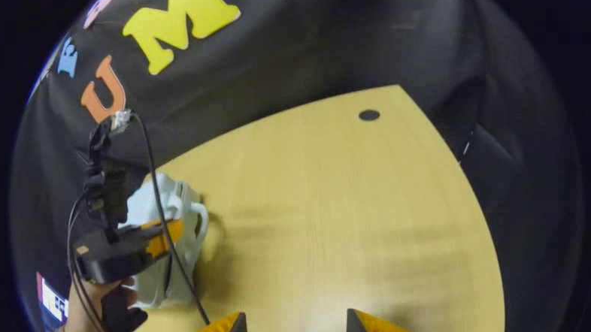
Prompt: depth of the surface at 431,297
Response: Estimated at 9.4 inches.

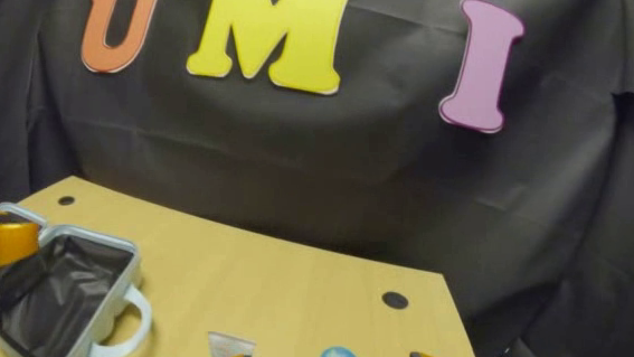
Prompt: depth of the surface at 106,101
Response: Estimated at 32.3 inches.

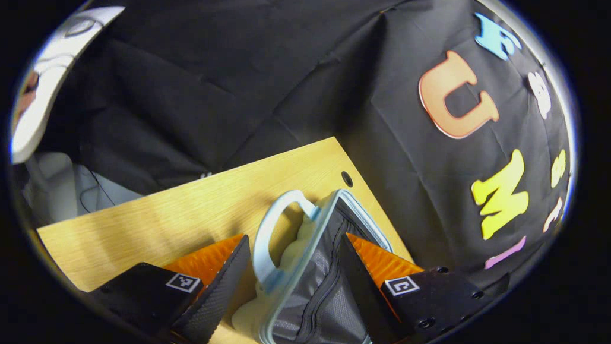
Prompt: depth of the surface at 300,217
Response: Estimated at 10.6 inches.

